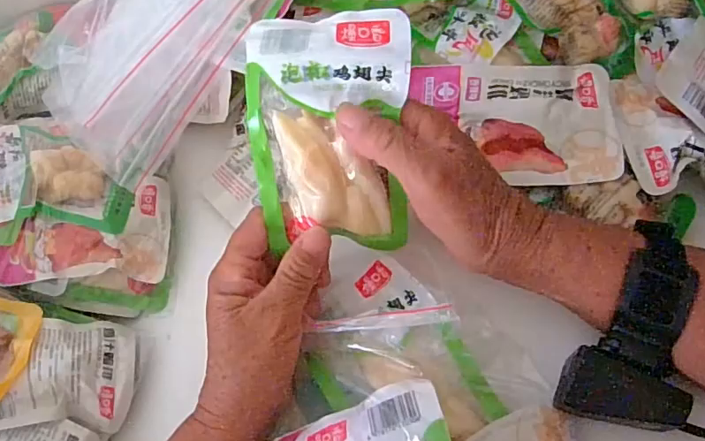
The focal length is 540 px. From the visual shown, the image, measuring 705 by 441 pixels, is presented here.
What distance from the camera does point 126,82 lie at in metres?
0.352

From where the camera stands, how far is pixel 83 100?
0.358 m

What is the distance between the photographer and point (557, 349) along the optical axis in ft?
0.911

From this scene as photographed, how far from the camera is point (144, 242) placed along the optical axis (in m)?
0.361

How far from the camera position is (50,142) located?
0.361 m

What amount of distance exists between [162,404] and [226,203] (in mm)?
151

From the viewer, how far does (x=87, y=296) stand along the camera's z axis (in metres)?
0.356

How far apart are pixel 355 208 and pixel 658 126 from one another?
0.192m

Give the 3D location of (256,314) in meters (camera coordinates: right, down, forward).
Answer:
(-0.048, 0.047, 0.266)

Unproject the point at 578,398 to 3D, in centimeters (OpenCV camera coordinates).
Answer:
(11.7, 8.6, 24.7)

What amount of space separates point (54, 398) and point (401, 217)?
0.248 meters

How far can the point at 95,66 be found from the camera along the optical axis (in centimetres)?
35.7

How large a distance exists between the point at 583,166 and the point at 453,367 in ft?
0.458

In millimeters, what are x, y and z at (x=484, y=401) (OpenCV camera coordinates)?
(71, 92, 266)

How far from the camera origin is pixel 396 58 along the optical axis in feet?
0.842

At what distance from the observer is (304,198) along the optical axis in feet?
0.928

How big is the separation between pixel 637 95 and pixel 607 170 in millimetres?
62

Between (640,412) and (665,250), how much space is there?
0.081 m
